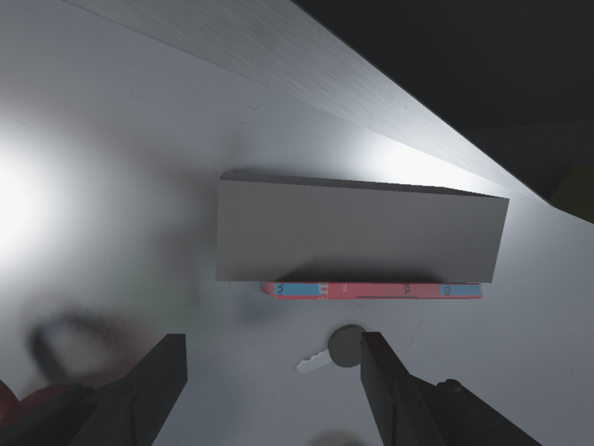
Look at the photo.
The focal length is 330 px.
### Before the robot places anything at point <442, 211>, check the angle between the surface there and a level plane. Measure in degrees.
Roughly 0 deg

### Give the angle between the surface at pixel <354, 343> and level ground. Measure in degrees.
Roughly 0 deg

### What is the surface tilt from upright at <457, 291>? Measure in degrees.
Roughly 68 deg

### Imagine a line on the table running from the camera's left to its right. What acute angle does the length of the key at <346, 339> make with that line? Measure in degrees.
Roughly 41 deg

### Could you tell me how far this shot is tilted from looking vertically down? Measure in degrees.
Roughly 16 deg

